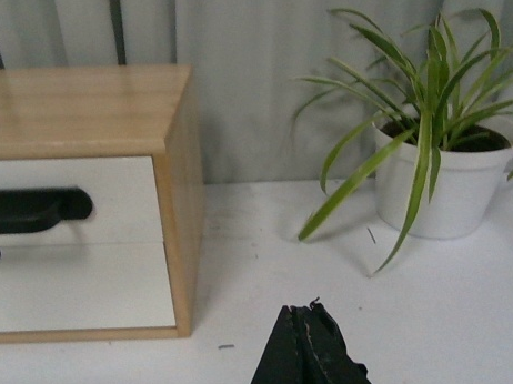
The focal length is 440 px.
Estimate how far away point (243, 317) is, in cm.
46.2
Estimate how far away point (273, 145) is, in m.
0.672
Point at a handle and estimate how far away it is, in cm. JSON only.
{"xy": [31, 210], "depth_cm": 32.6}
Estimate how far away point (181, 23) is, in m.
0.558
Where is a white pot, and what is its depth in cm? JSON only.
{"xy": [470, 177], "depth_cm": 50.5}
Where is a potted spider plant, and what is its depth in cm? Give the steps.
Pixel: (448, 139)
Edges: (445, 17), (447, 237)
Span in pixels = sqrt((447 - 445)**2 + (237 - 17)**2) = 220 px
True span ~ 27.6 cm
Depth = focal length * true span / span in pixels = 440 * 27.6 / 220 = 55.2 cm
